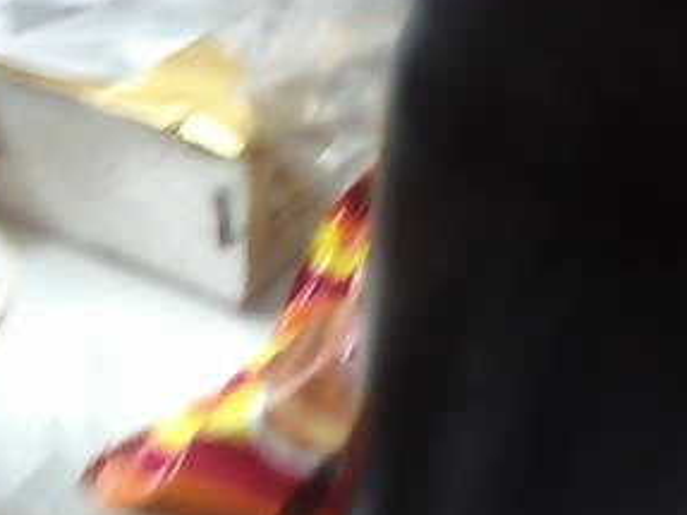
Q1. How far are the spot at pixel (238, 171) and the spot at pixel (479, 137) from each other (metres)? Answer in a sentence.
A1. That's roughly 0.225 m.

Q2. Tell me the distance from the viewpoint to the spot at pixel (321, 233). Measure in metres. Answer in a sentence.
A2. That's 0.267 m.

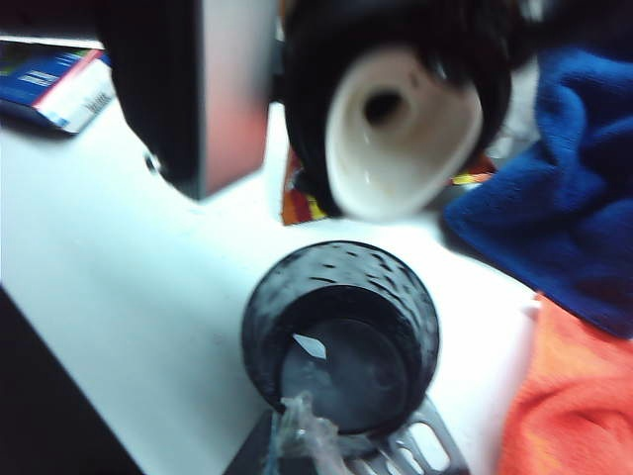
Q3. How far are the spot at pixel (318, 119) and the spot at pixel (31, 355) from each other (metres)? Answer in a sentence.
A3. That's roughly 0.259 m.

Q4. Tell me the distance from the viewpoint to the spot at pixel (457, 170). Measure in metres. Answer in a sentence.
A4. That's 0.125 m.

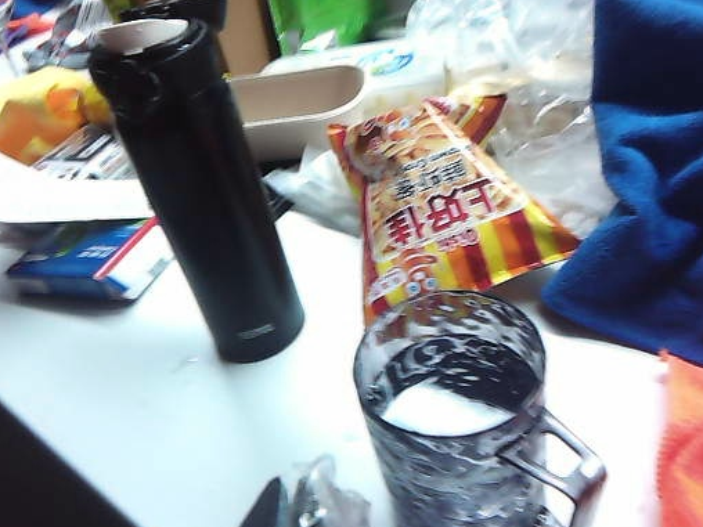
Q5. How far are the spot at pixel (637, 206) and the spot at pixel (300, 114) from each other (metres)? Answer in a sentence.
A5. That's roughly 0.384 m.

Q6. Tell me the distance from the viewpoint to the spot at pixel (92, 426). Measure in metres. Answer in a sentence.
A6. That's 0.393 m.

